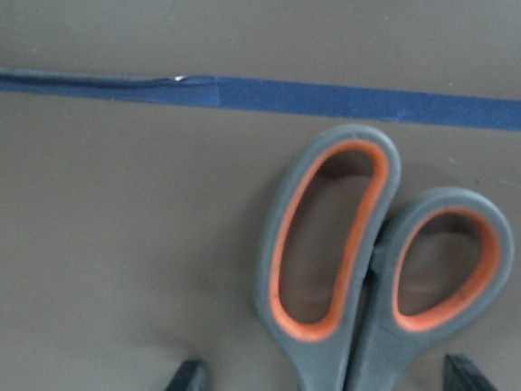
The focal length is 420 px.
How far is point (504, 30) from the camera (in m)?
0.14
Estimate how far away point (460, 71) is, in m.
0.14
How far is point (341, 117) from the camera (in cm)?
13.6
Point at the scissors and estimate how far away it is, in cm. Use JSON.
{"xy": [348, 376], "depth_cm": 14.5}
